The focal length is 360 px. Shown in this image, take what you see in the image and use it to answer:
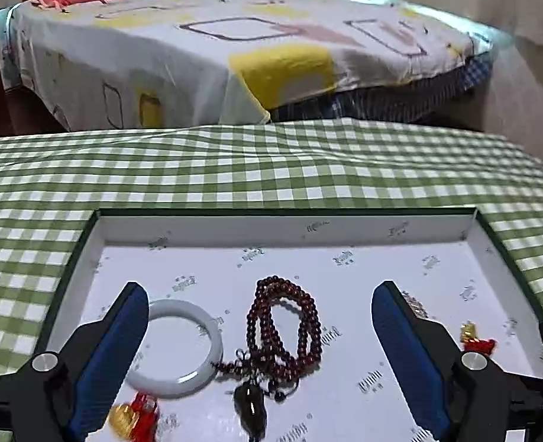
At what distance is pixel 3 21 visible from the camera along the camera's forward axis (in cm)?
145.8

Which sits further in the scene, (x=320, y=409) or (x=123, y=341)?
(x=320, y=409)

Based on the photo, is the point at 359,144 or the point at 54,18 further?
the point at 54,18

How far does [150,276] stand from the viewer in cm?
26.1

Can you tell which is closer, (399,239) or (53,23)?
(399,239)

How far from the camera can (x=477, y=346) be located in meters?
0.211

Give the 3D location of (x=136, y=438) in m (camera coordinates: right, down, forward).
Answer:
(-0.071, 0.118, 0.160)

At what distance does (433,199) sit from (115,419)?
0.345m

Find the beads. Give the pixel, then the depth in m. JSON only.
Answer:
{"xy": [285, 328], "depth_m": 0.236}

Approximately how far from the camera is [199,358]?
0.214 m

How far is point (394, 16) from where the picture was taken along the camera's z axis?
117.0 centimetres

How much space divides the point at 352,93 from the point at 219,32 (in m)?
0.284

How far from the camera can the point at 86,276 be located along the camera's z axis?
243 millimetres

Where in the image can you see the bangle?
(196,346)

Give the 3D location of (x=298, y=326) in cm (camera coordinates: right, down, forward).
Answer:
(1.8, 7.1, 23.9)

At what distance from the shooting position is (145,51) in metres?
0.595

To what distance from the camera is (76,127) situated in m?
1.018

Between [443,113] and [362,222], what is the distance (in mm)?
1633

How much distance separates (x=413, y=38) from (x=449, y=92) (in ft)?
0.872

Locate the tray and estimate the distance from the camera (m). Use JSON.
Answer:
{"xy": [285, 223], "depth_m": 0.284}
